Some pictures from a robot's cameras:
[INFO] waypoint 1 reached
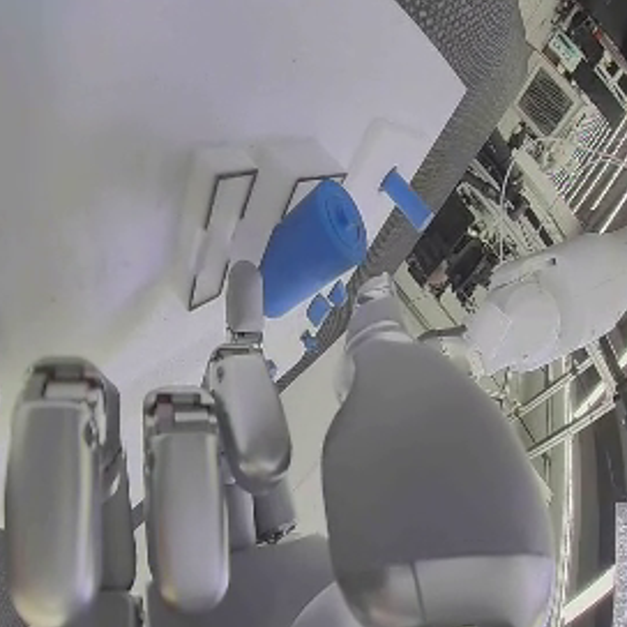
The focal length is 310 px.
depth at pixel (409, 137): 223 millimetres.
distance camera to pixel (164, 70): 67 millimetres.
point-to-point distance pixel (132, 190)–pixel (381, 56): 122 millimetres.
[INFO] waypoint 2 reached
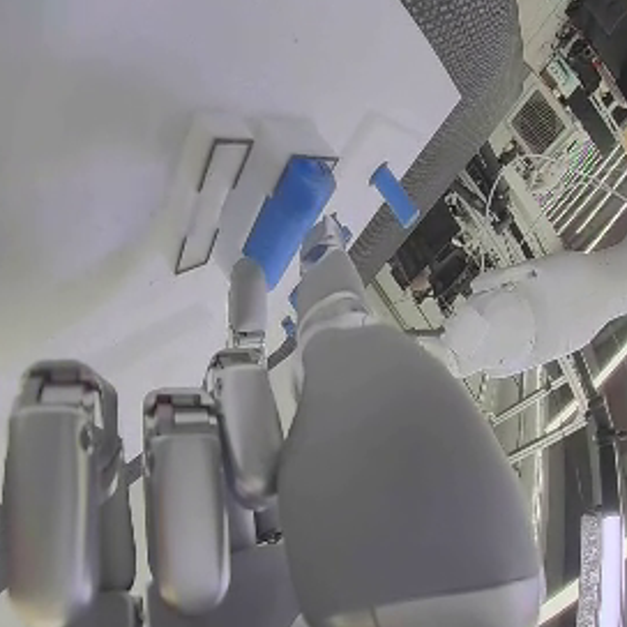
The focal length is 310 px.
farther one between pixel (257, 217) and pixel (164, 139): Pixel (257, 217).
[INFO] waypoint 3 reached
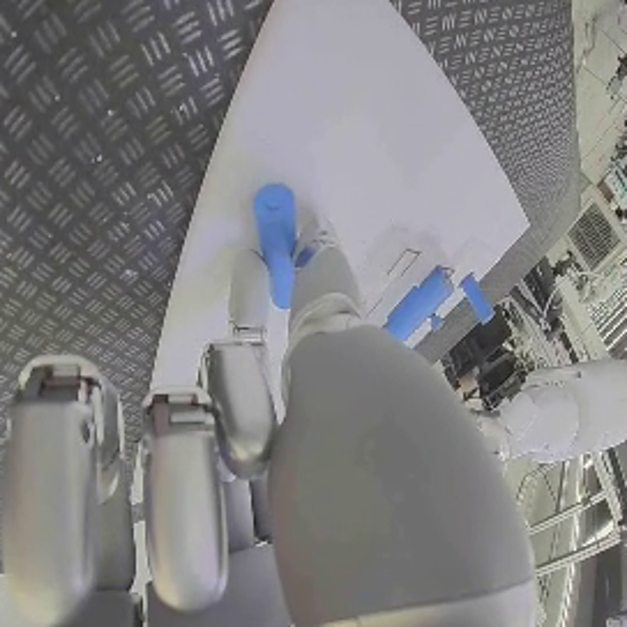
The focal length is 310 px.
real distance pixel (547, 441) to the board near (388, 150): 392 millimetres.
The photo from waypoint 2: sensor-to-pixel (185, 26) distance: 68 millimetres.
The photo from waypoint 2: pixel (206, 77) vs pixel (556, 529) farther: Pixel (556, 529).
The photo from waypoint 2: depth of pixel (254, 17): 81 millimetres.
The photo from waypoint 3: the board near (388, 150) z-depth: 124 millimetres.
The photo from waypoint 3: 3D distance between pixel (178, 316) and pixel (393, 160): 109 millimetres.
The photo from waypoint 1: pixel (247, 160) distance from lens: 105 millimetres.
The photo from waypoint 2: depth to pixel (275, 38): 92 millimetres.
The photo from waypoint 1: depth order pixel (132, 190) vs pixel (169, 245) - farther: Pixel (169, 245).
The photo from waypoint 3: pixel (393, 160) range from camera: 129 millimetres.
